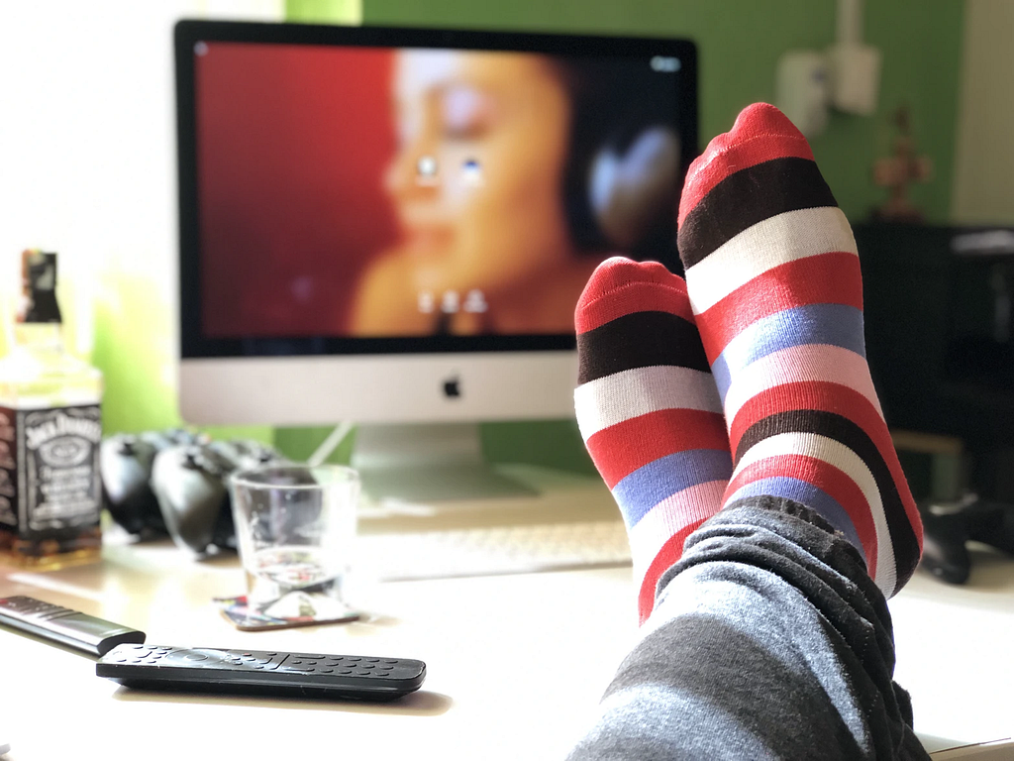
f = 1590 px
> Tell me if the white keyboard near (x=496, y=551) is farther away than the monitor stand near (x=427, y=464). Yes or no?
no
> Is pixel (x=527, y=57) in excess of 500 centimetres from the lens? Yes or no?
no
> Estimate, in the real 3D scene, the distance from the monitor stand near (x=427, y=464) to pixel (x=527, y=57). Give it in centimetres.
~54.4 centimetres
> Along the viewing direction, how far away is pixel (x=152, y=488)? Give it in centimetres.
~174.4 centimetres
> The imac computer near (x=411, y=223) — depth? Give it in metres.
~1.965 metres
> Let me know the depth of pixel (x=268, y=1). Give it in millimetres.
~2167 millimetres
